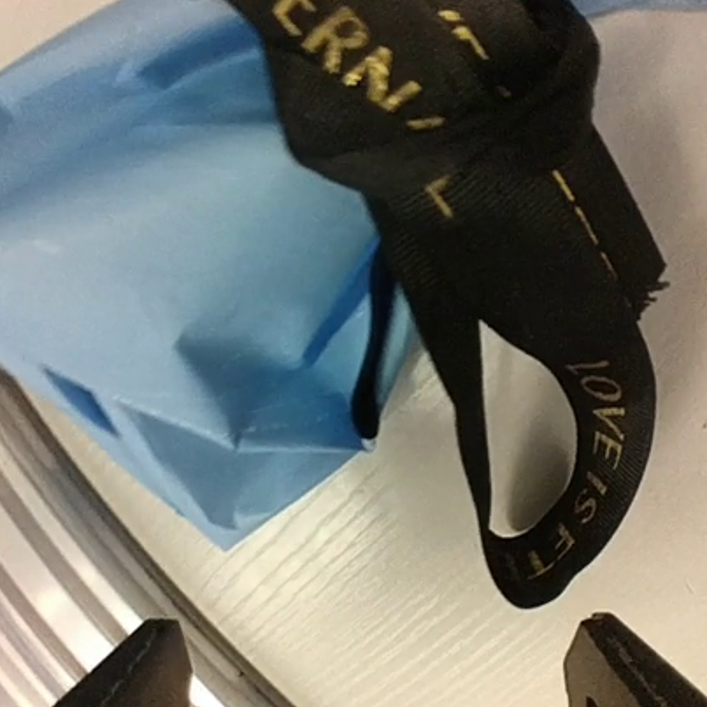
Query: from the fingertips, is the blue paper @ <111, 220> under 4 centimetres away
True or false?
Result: false
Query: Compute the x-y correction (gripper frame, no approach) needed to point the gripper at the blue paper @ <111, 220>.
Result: 4.6 centimetres to the left; 6.6 centimetres up
